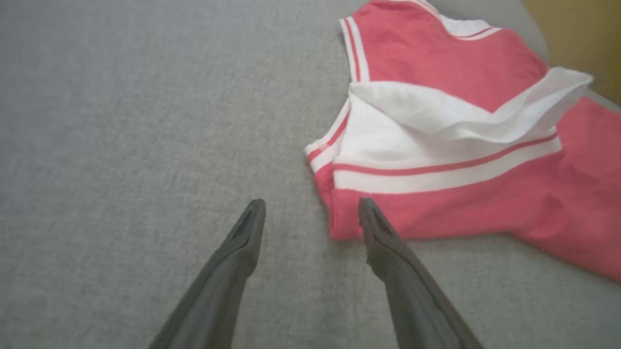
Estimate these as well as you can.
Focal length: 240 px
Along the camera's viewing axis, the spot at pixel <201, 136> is 120 millimetres out.
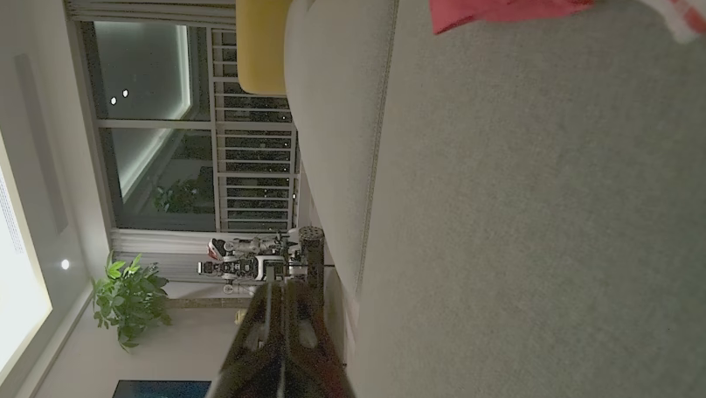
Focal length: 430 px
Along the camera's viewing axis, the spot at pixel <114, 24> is 3700 millimetres out.
